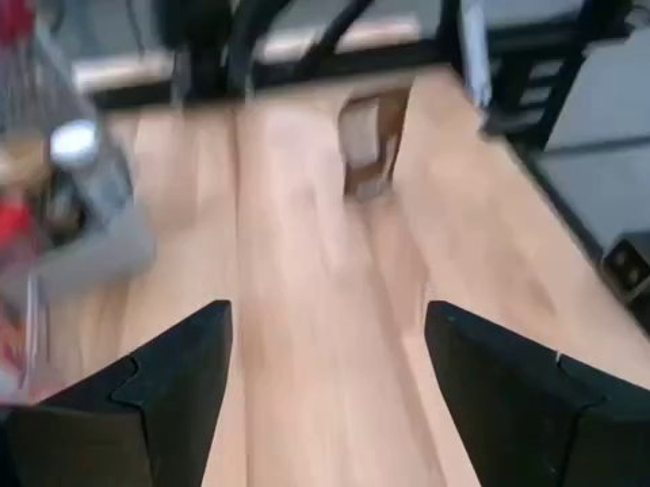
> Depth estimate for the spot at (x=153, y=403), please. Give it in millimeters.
The camera is 60 mm from the spot at (x=153, y=403).
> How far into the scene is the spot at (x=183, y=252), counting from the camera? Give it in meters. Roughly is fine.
It's about 0.46 m away.
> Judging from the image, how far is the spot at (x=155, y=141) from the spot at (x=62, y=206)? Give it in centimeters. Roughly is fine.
My estimate is 20 cm.
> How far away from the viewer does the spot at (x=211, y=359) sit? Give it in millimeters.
87 mm.
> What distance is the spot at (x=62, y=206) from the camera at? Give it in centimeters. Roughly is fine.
Depth: 43 cm.
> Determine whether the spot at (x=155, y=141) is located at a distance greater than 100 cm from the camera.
nope
